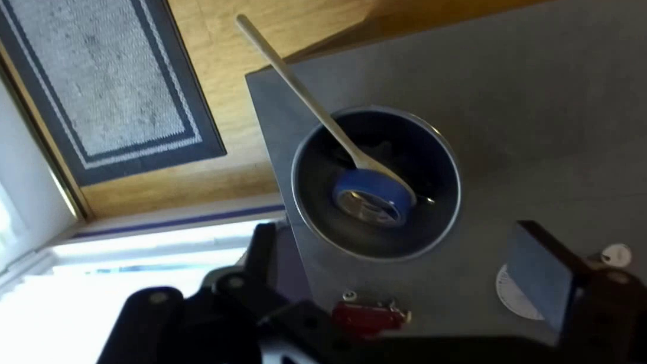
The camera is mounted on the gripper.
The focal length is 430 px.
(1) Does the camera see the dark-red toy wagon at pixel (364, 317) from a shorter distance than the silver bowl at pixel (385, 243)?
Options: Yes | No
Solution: No
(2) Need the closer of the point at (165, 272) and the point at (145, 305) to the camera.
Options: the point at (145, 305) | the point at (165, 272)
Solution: the point at (145, 305)
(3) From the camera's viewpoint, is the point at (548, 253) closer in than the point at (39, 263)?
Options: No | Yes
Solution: Yes
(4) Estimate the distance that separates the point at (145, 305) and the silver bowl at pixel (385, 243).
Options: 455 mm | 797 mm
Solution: 455 mm
